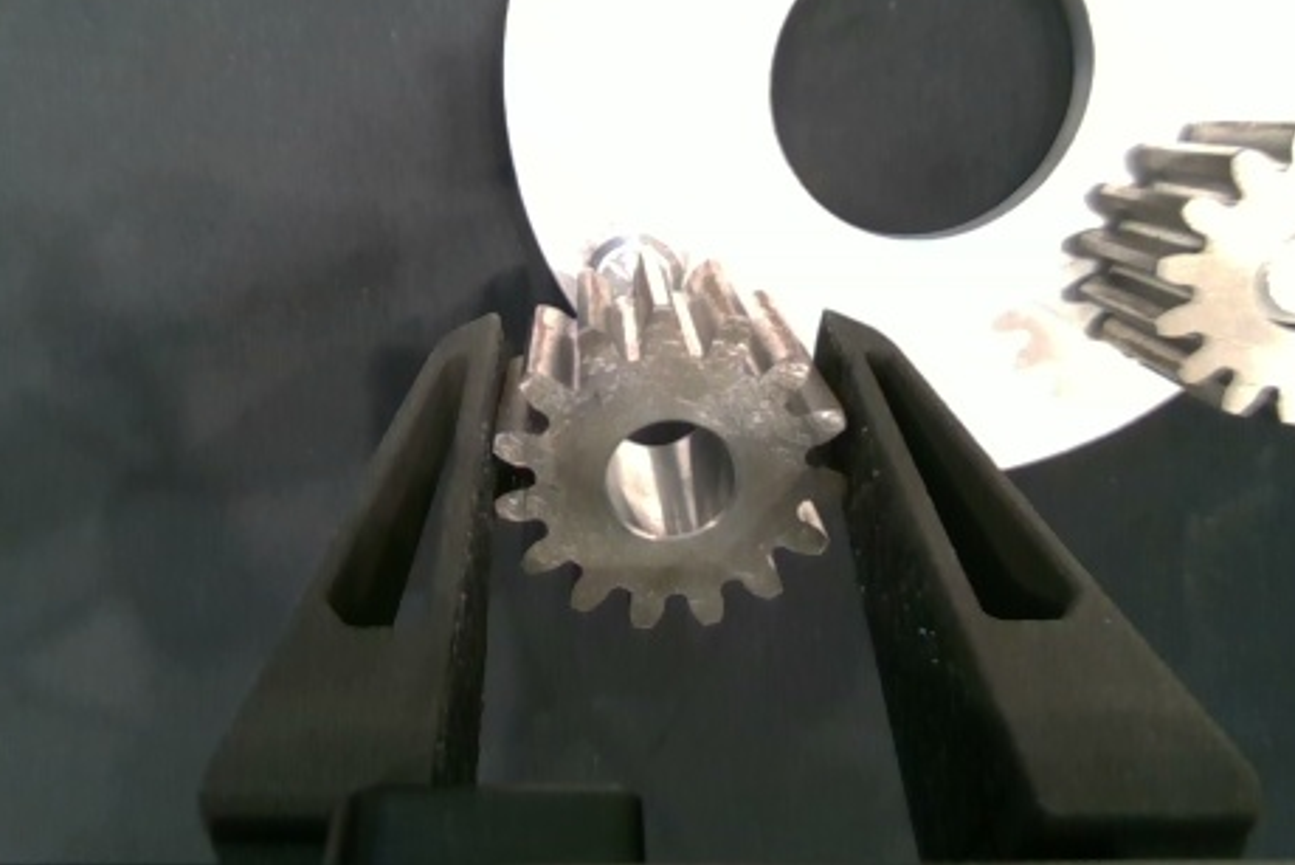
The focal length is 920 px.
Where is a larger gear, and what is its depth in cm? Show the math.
Location: (1276, 254)
Edges: (1269, 125), (1269, 395)
Size in the image = 395 − 125 = 270 px
Physical size ≈ 3.6 cm
Distance from the camera = focal length × physical size ÷ size in the image = 920 × 3.6 ÷ 270 = 12.3 cm
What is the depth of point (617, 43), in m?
0.15
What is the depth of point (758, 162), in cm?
15.2
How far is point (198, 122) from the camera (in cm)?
16.5
